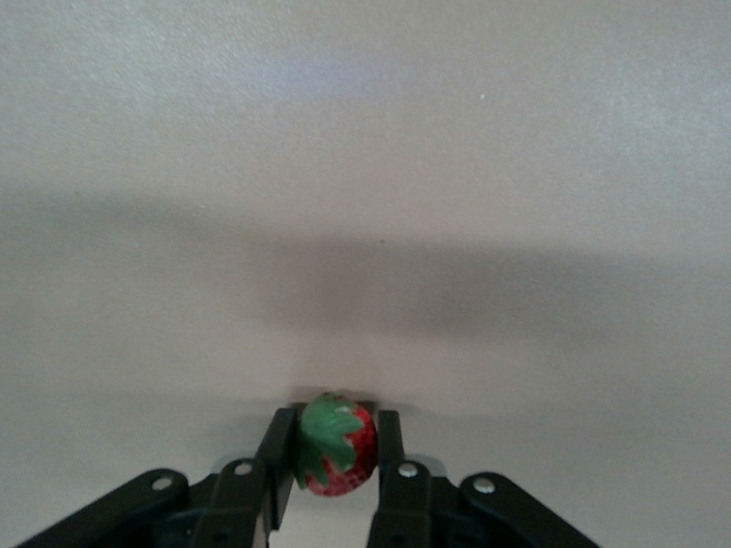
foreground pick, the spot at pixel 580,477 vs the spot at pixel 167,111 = the spot at pixel 167,111
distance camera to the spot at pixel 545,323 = 15.9 centimeters
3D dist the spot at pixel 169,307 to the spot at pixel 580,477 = 17.0 centimeters
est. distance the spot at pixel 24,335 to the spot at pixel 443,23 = 17.4 centimeters
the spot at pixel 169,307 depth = 15.2 centimeters
